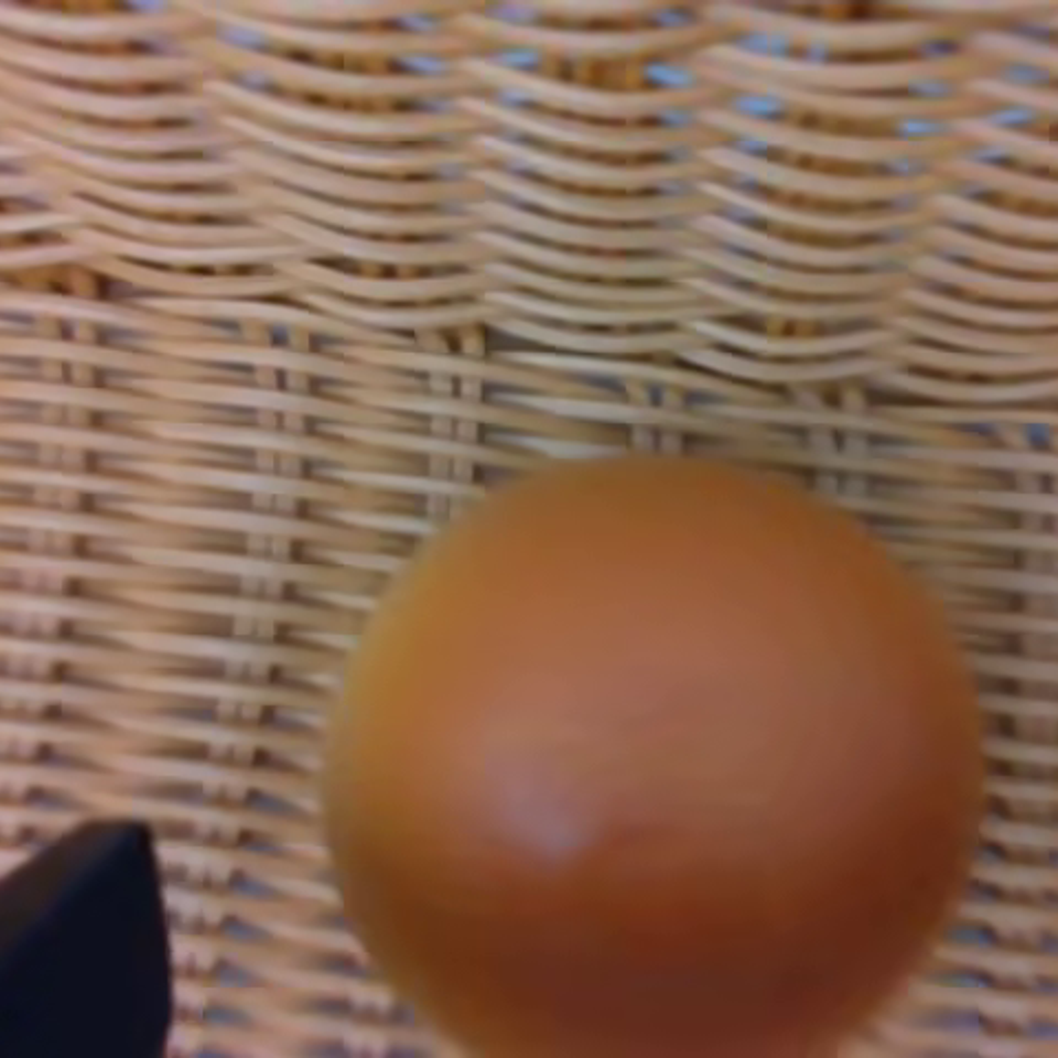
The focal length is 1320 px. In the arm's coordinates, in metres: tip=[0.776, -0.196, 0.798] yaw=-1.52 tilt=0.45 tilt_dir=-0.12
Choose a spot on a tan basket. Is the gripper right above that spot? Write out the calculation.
Tan basket: at (285, 274)
Going straight down, the gripper lands at: (623, 795)
Gap right in the picture ≈ -0.043 m
Gap up in the picture ≈ 0.066 m
Picture right, in the arm's axes = (cos(yaw), sin(yaw)) = (cos(-1.52), sin(-1.52)) = (0.051, -0.999)
Picture up, in the arm's axes = (-sin(yaw), cos(yaw)) = (0.999, 0.051)
Move = gap right · picture right + gap up · picture up = -0.043 · (0.051, -0.999) + 0.066 · (0.999, 0.051) = (0.064, 0.046) m
New position = tip + move = (0.776, -0.196) + (0.064, 0.046) = (0.840, -0.150) m
Length of the move = √(0.064² + 0.046²) = 0.079 m
Lined up (within 0.02 m)? 0.079 ≥ 0.02, so no
